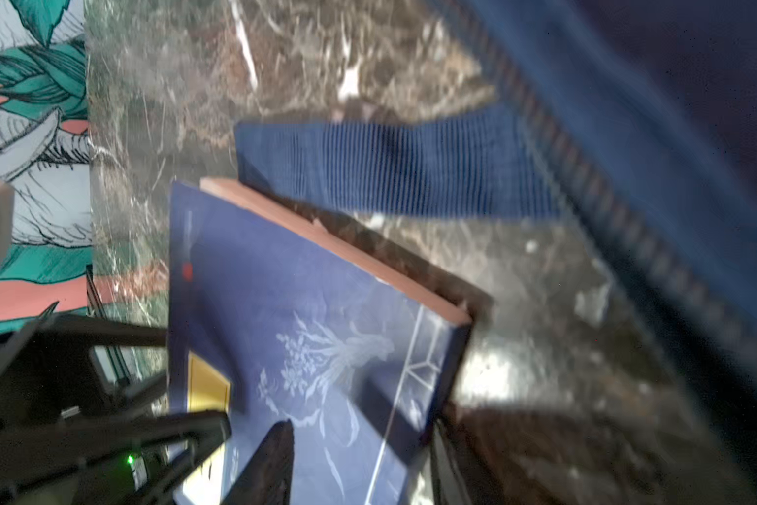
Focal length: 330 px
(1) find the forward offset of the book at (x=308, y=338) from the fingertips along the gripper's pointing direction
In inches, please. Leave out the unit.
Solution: 1.1
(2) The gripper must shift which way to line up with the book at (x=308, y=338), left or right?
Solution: left
